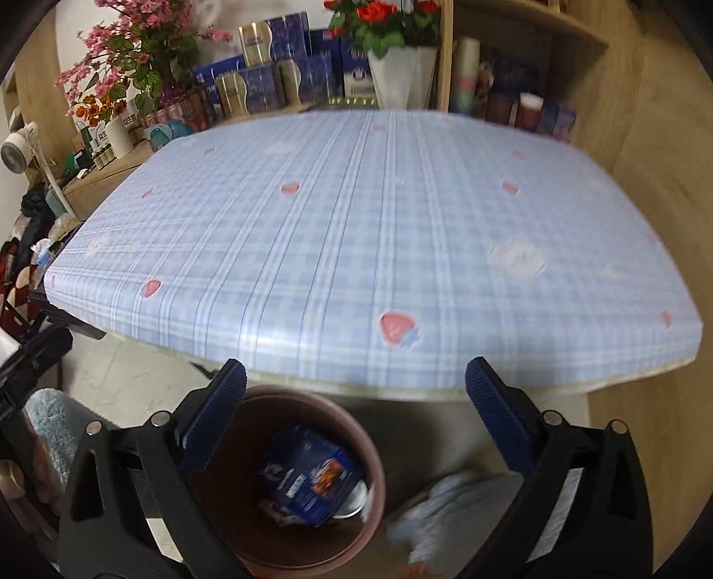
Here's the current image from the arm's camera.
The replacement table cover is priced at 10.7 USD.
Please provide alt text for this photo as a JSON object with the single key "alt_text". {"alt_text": "A wide-angle view of a table with a light blue checked cover, with flowers and dark blue boxes behind it and a round bin below."}
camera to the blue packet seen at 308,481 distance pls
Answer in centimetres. It's about 34.8 centimeters away.
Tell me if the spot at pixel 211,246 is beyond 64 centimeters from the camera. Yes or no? no
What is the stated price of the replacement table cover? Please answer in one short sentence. The replacement table cover is priced at 10.7 USD.
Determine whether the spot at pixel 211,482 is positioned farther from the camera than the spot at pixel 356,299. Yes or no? yes
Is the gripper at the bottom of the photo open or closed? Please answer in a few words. The gripper is open.
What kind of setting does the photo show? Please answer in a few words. An indoor room with a table.
